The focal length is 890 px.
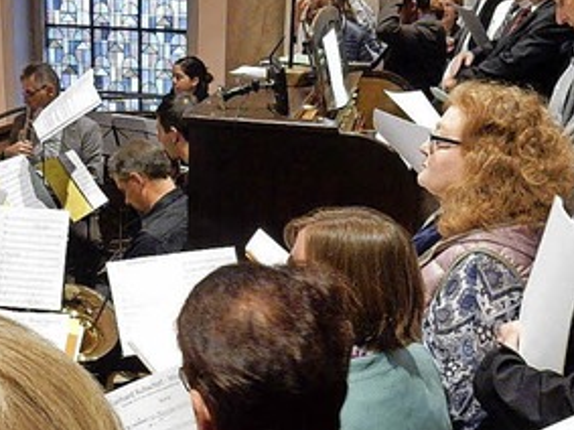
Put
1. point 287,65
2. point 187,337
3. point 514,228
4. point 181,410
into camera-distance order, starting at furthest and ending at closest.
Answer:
point 287,65 → point 514,228 → point 181,410 → point 187,337

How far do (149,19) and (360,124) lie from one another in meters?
6.78

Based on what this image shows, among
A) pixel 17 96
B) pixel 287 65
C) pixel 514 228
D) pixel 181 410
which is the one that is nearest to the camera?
pixel 181 410

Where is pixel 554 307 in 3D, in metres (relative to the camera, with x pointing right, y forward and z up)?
(0.41, 1.39, -0.14)

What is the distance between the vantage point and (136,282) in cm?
194

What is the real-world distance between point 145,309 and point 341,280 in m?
0.63

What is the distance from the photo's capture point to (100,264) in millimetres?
4419

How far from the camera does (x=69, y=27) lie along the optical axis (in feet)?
31.7

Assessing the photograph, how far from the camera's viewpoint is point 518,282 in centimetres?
175

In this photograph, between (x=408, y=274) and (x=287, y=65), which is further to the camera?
(x=287, y=65)

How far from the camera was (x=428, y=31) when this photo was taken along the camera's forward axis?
4484mm

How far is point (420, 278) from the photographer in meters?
1.68

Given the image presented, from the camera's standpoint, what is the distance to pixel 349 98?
3.48 metres

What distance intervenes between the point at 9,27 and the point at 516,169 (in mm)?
8063

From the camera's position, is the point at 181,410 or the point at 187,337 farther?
the point at 181,410

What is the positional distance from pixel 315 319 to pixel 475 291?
0.65 m

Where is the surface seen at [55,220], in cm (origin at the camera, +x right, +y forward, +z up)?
(-62, 235, -1)

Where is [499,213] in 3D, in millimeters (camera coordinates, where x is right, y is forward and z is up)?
(438, 1873, 2)

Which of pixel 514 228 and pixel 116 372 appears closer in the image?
pixel 514 228

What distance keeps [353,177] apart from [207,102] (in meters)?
0.79

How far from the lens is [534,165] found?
6.27ft

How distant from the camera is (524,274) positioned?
69.9 inches

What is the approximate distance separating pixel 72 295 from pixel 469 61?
2.09m
